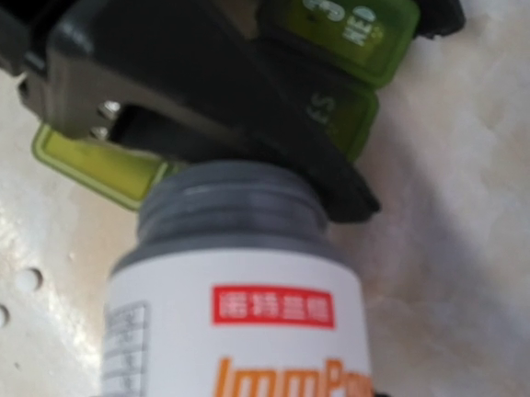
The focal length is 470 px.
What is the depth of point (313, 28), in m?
0.123
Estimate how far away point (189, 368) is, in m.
0.063
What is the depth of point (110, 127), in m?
0.106
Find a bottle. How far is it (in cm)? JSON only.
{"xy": [234, 300], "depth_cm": 6.7}
